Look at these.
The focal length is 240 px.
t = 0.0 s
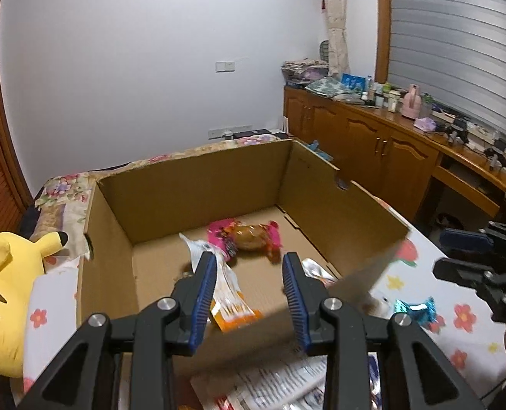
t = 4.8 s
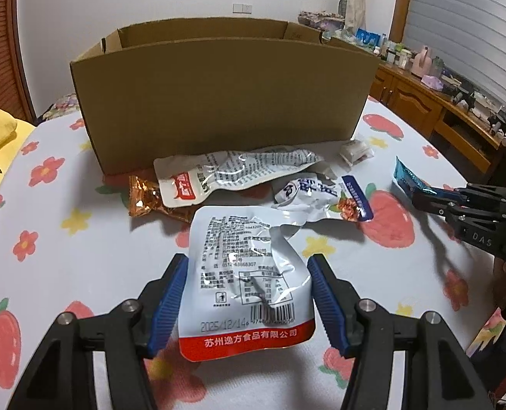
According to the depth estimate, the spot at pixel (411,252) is 18.4 cm from the camera.
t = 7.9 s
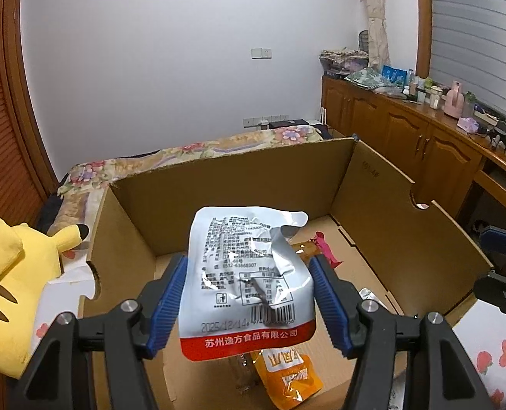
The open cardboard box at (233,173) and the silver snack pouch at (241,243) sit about 15.5 cm from each other.
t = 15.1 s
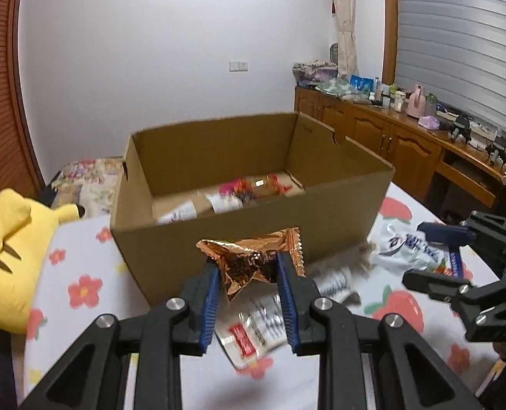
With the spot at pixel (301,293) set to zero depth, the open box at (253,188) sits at 28.6 cm.
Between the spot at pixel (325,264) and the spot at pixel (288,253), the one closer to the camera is the spot at pixel (288,253).
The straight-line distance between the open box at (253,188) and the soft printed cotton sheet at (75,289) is 30.7 cm.
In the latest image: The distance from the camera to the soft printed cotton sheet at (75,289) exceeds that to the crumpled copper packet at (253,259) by 11.4 cm.
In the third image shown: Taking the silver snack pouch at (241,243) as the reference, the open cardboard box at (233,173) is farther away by 14.4 cm.
